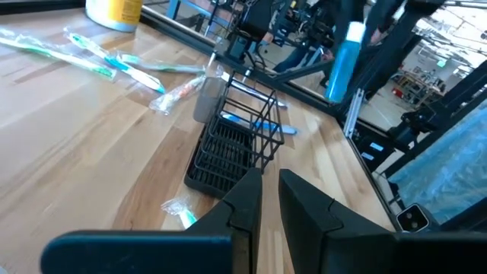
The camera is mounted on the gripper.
The side offset from the fingertips to the small blue bottle seen at (345,59) works out to 10.5 centimeters to the right.
Seen from the wrist camera, the white cap seen at (355,31) sits off the gripper axis vertically, at 7.5 centimeters up.
Relative to my fingers, the white cap seen at (355,31) is on my right.
In the gripper's forward direction, the gap from the tips to the small blue bottle seen at (345,59) measures 20.0 centimeters.
In the gripper frame, the vertical correction needed to align with the small blue bottle seen at (345,59) is 4.5 centimeters up.
